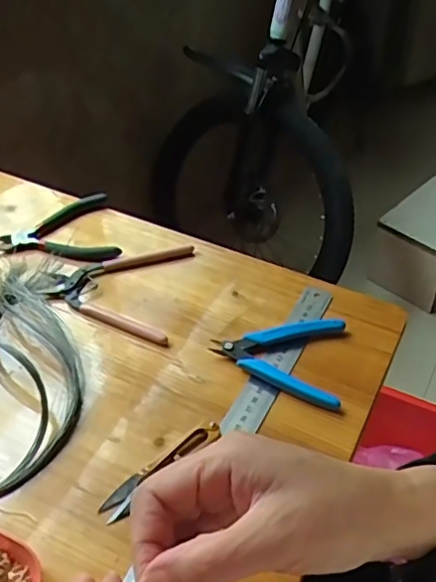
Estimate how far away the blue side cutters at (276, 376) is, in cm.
53.2
